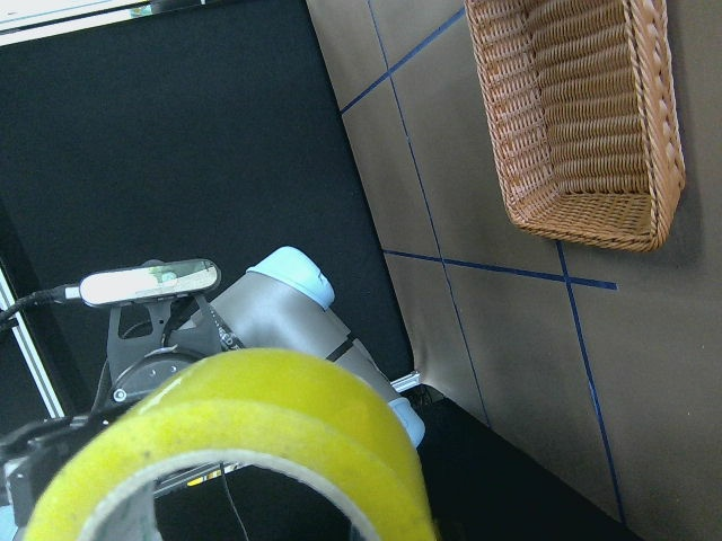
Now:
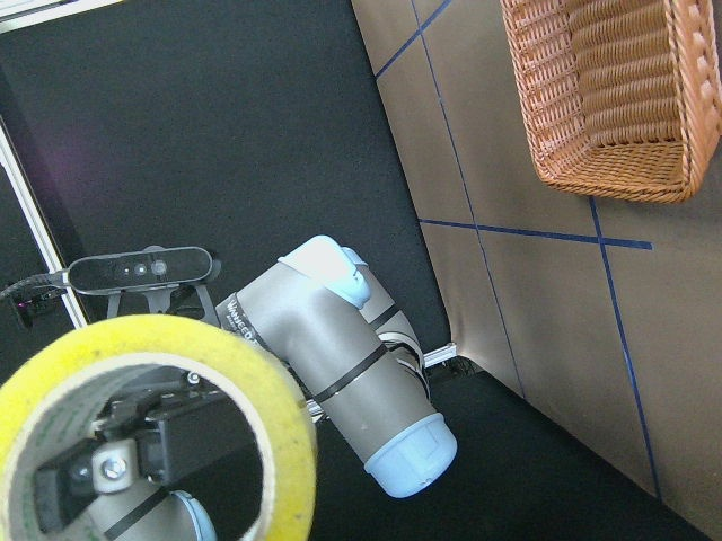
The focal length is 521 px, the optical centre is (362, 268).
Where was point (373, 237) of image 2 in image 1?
[338, 266]
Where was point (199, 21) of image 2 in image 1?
[165, 51]
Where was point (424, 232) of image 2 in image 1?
[388, 263]
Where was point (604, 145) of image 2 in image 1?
[571, 193]
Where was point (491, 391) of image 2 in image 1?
[455, 420]
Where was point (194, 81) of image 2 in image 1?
[159, 110]
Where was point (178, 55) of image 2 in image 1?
[143, 83]
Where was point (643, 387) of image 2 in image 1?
[607, 417]
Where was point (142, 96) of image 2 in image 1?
[104, 123]
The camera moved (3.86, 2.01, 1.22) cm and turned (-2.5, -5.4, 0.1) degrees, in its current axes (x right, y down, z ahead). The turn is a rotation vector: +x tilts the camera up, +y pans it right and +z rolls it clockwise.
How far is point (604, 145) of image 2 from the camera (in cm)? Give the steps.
In image 1: (571, 193)
Lens distortion: small
With the camera's turn undone = (571, 193) rotated by (2.5, 5.4, -0.1) degrees = (632, 165)
Shift in x = 632 - 604 = 28 px
Pixels from centre = 632 - 362 = 270 px
Depth = (focal length × move right - pixels from centre × move ahead) / shift = (521 × 3.86 - 270 × 1.22) / 28 = (2011.06 - 329.4) / 28 = 1681.66 / 28 = 60.1 cm
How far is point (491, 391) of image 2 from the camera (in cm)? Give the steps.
In image 1: (455, 420)
Lens distortion: small
With the camera's turn undone = (455, 420) rotated by (2.5, 5.4, -0.1) degrees = (506, 398)
Shift in x = 506 - 491 = 15 px
Pixels from centre = 506 - 362 = 144 px
Depth = (focal length × move right - pixels from centre × move ahead) / shift = (521 × 3.86 - 144 × 1.22) / 15 = (2011.06 - 175.68) / 15 = 1835.38 / 15 = 122.4 cm
